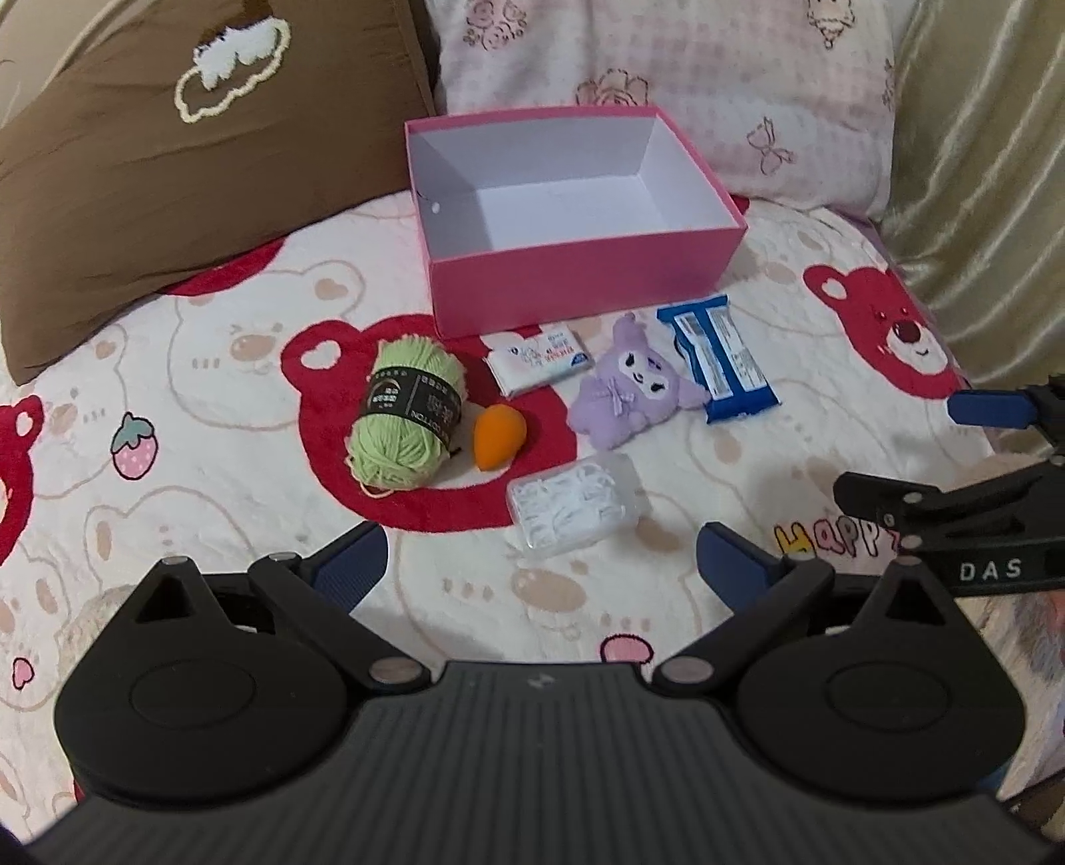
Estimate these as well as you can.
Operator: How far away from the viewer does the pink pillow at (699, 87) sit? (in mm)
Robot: 489 millimeters
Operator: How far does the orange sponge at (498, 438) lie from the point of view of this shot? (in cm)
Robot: 38.3 centimeters
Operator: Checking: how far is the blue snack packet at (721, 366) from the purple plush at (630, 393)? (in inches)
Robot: 4.1 inches
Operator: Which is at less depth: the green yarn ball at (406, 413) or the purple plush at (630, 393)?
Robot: the green yarn ball
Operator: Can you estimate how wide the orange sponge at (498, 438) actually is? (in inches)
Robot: 1.7 inches
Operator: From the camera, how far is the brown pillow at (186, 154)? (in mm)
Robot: 378 millimeters
